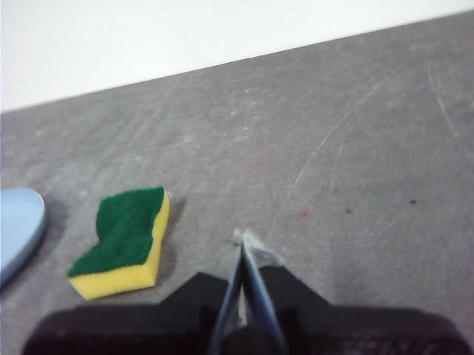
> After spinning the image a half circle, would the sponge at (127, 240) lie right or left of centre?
right
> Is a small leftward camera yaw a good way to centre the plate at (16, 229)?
yes
